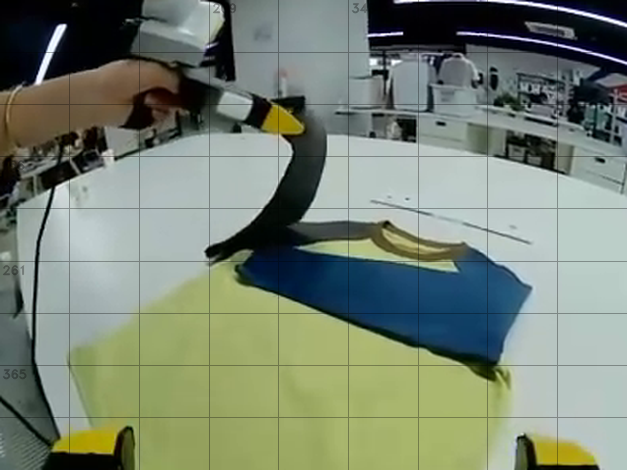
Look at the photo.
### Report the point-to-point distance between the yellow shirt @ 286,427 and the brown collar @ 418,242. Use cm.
31.7 cm

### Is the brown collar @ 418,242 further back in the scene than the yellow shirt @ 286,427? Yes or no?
Yes

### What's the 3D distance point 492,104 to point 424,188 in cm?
521.7 cm

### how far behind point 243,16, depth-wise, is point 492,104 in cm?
184.4 cm

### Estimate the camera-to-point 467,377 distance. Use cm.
23.1 cm

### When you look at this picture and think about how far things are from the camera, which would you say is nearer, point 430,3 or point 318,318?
Point 318,318

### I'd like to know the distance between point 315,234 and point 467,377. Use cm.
29.9 cm

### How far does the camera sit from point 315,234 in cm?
48.0 cm

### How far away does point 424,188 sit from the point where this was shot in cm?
66.9 cm

